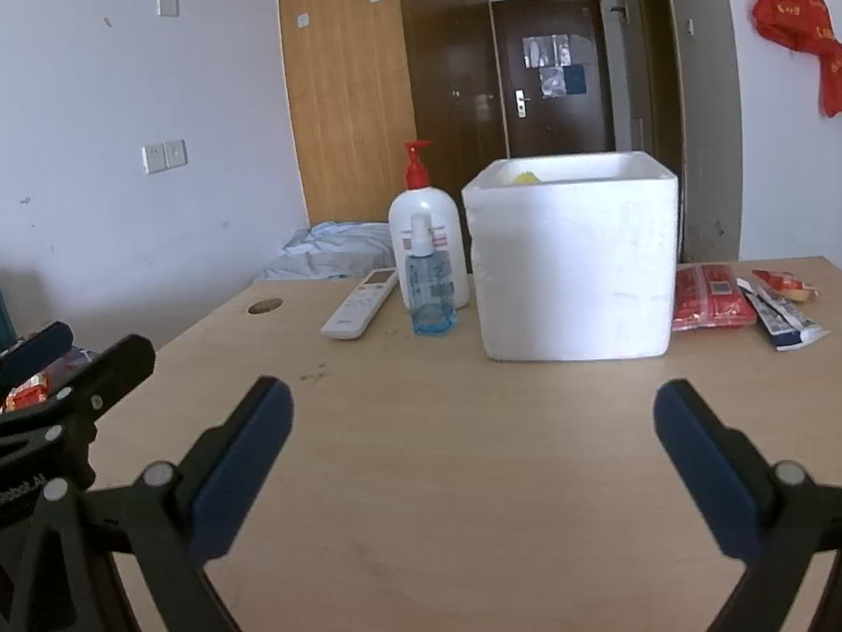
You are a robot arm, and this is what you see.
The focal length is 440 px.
(1) How far is the small blue spray bottle at 431,286 from the white foam box at 574,260? Reply in plain English.
Solution: Approximately 16.6 cm.
(2) is the white foam box thinner than 10 cm across
Solution: No.
(3) Length of the straight line joining the remote at 361,311 and the wooden table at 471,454? Reply in plain English.
Solution: Estimated: 25.7 cm.
(4) What's the length of the vector from the tube at 783,319 to the white pump bottle at 444,214? Reply in plain English.
Solution: roughly 38.1 cm
